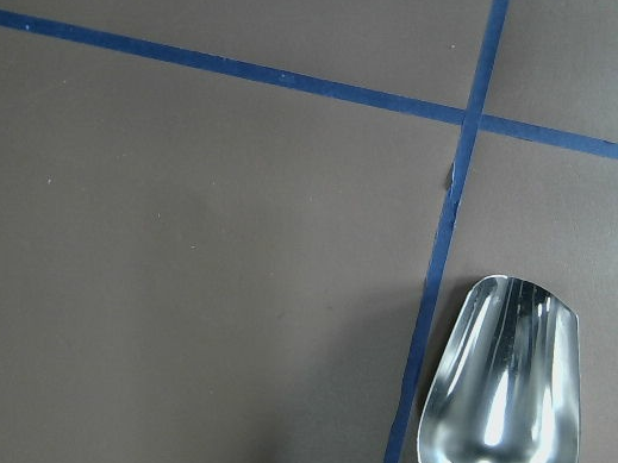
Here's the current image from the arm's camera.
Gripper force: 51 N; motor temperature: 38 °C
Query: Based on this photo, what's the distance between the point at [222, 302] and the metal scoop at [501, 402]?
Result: 0.190m
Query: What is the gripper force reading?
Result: 51 N
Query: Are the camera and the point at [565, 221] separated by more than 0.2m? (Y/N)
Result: Y
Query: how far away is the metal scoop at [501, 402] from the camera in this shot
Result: 0.338m
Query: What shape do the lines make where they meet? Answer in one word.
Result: Cross
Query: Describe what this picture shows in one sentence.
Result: A shiny, curved metal object that looks like a scoop is at the lower right of a gray surface marked with crossing blue lines.
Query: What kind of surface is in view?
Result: A flat gray surface with blue lines
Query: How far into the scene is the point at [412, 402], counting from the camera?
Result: 0.365m
